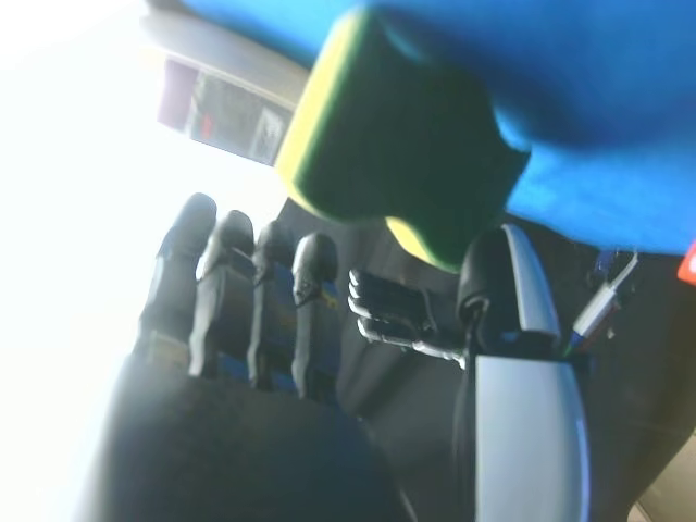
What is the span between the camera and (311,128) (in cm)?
11.9

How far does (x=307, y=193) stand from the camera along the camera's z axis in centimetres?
12.4

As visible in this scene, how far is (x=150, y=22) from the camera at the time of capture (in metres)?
0.18

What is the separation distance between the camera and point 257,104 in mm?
246

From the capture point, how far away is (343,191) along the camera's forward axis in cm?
12.9
